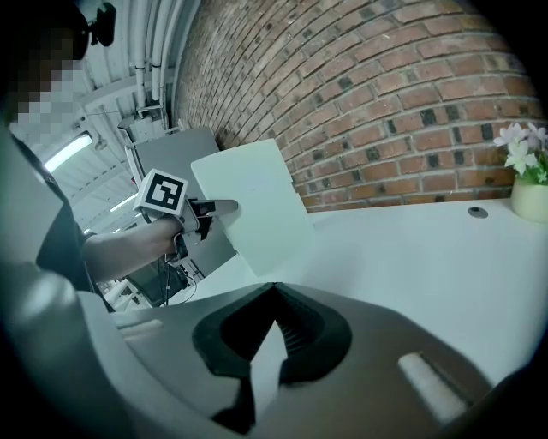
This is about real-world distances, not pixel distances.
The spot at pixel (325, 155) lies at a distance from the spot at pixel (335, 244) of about 32.3 centimeters.
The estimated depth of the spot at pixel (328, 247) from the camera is 33.5 centimeters.
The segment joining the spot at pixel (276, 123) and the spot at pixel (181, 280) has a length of 160.8 centimeters.
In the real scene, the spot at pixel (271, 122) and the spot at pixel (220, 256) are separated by 79.9 centimeters, point to point.
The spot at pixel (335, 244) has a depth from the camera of 32.9 centimeters.
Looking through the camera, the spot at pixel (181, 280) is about 114.1 centimeters away.
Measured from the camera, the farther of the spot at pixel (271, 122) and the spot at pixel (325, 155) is the spot at pixel (271, 122).
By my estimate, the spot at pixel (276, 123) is 49.2 centimeters from the camera.
